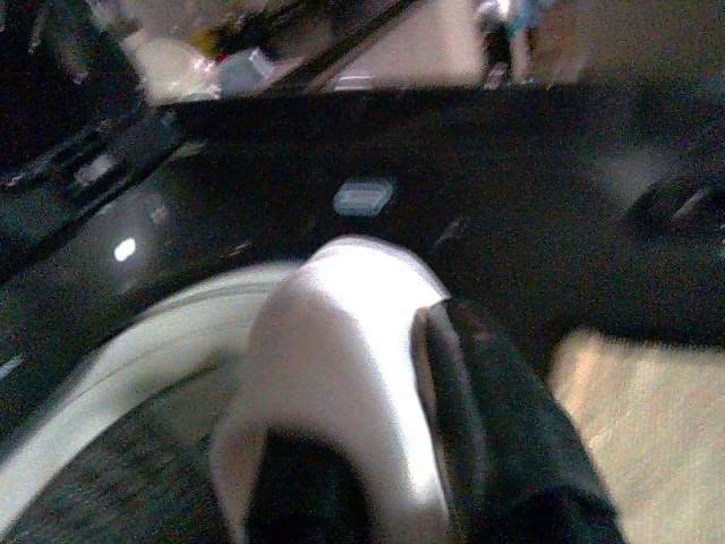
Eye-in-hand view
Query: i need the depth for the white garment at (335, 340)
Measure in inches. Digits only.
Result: 3
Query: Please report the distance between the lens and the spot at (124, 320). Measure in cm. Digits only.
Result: 40
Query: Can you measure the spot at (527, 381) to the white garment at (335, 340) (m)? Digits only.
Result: 0.03
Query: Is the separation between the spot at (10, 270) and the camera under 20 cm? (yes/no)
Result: no
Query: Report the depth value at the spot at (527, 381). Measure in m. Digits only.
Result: 0.06
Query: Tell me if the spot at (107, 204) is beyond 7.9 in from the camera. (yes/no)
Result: yes
